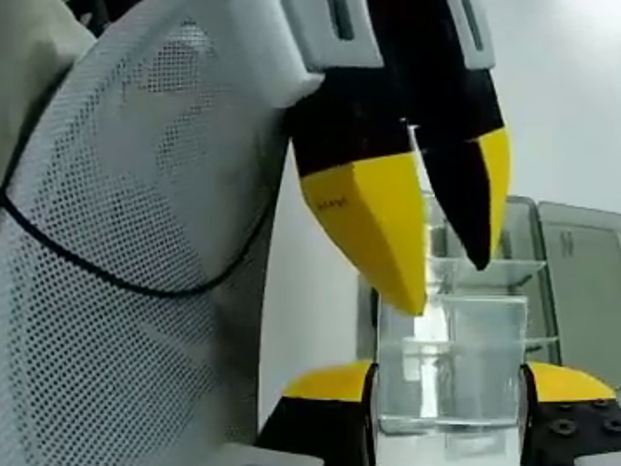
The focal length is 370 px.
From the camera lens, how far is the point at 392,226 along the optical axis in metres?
0.084

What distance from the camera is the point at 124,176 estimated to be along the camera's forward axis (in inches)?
8.68

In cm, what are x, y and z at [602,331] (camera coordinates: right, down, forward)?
(21.1, 8.2, 20.6)

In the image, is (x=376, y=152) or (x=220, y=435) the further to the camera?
(x=220, y=435)

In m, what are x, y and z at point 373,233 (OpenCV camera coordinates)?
(0.014, 0.000, 0.085)

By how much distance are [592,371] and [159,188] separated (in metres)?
0.333

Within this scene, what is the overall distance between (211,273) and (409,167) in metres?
0.227

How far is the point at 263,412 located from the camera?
236 millimetres

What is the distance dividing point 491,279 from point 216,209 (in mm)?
217

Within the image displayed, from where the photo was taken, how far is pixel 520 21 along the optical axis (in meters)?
0.403

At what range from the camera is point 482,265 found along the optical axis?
123mm

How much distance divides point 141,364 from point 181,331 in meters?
0.043

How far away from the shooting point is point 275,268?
0.920ft

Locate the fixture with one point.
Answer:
(449, 346)

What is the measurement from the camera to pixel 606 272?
22.5 cm

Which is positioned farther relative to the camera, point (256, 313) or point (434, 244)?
point (256, 313)

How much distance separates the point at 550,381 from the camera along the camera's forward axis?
0.077 m

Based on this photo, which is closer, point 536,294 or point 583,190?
point 536,294
